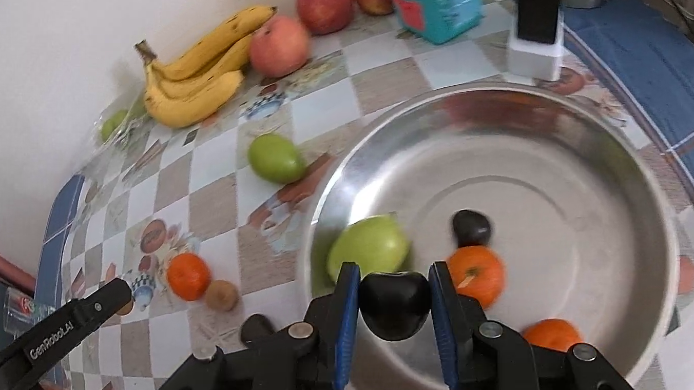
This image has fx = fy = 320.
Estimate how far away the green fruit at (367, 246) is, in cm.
19.4
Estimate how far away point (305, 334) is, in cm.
7.6
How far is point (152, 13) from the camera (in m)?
0.319
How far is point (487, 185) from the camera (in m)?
0.217
